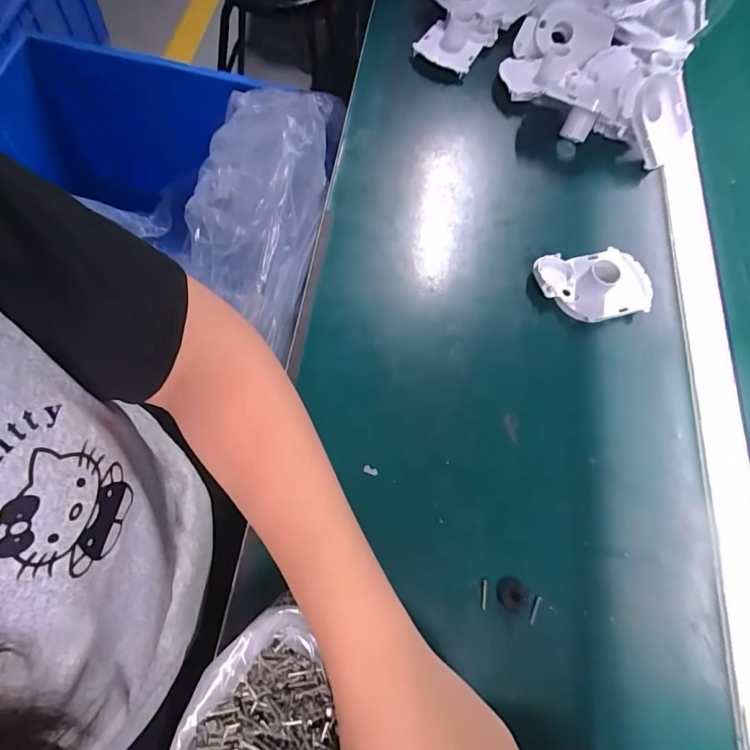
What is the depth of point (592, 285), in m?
0.372
